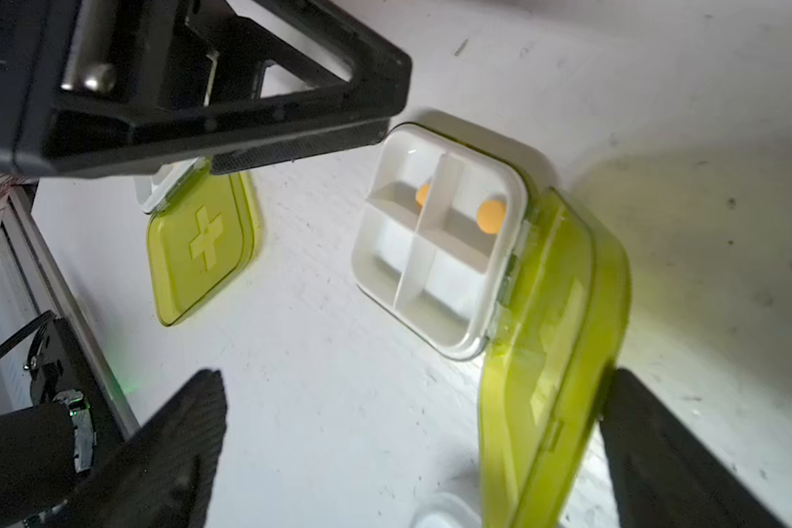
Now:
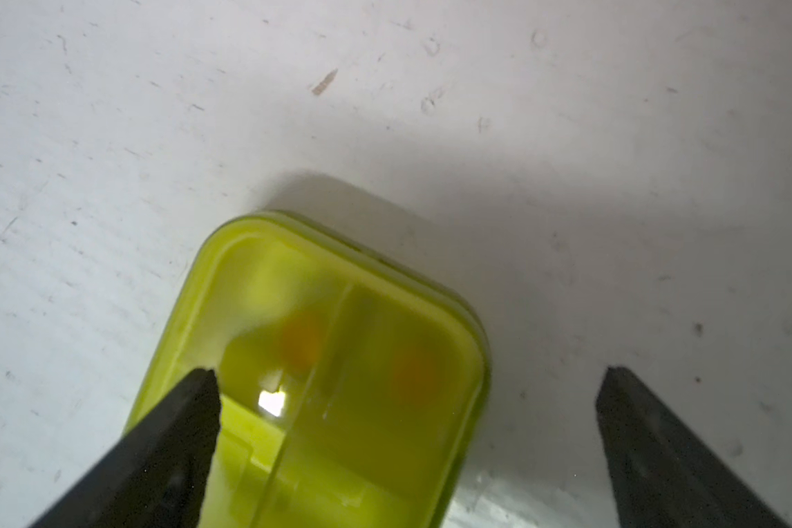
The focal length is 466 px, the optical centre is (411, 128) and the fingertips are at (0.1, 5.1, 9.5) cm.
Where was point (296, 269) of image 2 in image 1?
[426, 153]
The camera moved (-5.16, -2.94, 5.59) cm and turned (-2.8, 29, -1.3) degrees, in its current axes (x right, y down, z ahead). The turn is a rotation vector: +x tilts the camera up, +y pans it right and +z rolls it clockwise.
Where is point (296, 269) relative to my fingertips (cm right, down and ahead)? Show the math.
In image 1: (426, 153)
Lens distortion: small
Without the rotation = (426, 153) rotated by (2.8, -29, 1.3) degrees = (172, 129)
Parallax in y = 129 − 269 = -140 px
Pixels from centre = 129 − 128 = 1 px
Depth = (focal length × move down − pixels from centre × move ahead) ÷ parallax = (466 × (-2.94) − 1 × 5.59) ÷ (-140) = (-1370.04 − 5.59) ÷ (-140) = -1375.63 ÷ (-140) = 9.8 cm
Right of the camera ≈ -2.4 cm
Down from the camera ≈ 2.8 cm
From the fingertips = (right, down, depth) − fingertips = (-2.4, 2.8, 9.8) − (0.1, 5.1, 9.5) = (-2.5, -2.3, 0.3) cm
Would closing now pinch that exact spot? no
